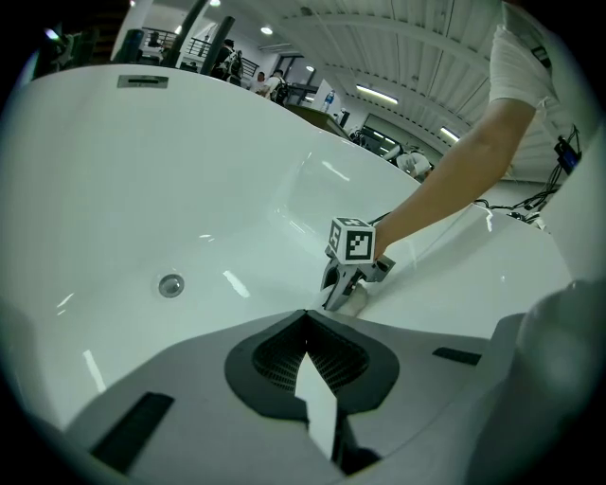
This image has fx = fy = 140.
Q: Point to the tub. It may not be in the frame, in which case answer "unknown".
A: (227, 152)
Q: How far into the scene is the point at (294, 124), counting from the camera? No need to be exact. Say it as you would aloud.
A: Twenty inches.
